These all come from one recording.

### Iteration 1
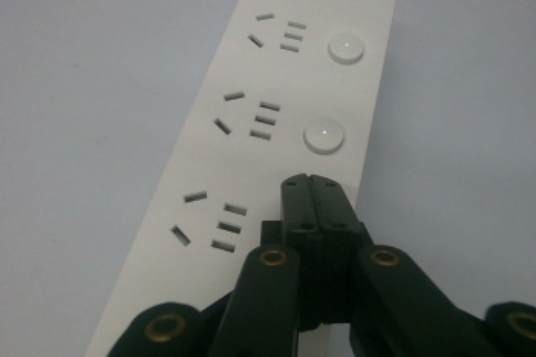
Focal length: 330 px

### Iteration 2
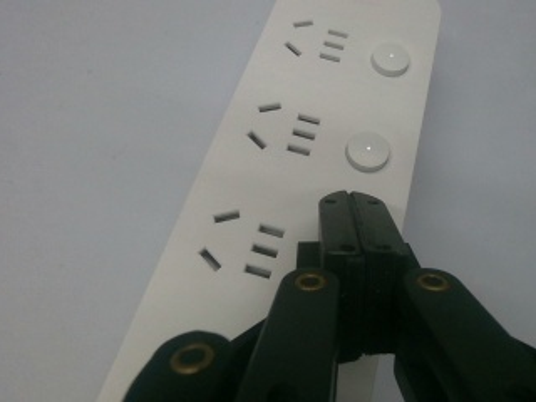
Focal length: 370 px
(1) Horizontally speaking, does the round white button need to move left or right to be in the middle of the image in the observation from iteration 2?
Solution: left
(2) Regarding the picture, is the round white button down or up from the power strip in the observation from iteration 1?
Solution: up
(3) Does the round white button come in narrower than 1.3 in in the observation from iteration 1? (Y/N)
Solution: Y
